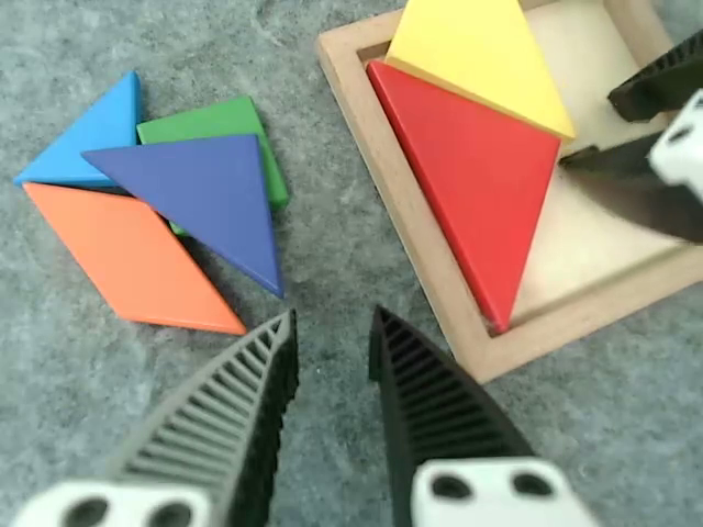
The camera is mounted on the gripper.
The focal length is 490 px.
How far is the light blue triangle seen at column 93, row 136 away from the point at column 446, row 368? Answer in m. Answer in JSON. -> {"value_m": 0.114}
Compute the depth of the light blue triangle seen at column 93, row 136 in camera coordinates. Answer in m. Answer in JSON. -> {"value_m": 0.140}
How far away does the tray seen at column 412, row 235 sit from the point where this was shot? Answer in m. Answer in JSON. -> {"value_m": 0.148}
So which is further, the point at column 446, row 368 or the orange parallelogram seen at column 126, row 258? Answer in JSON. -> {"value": "orange parallelogram seen at column 126, row 258"}
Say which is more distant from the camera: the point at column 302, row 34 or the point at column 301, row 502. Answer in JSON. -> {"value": "point at column 302, row 34"}
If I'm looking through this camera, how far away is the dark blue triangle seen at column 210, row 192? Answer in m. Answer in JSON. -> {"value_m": 0.134}
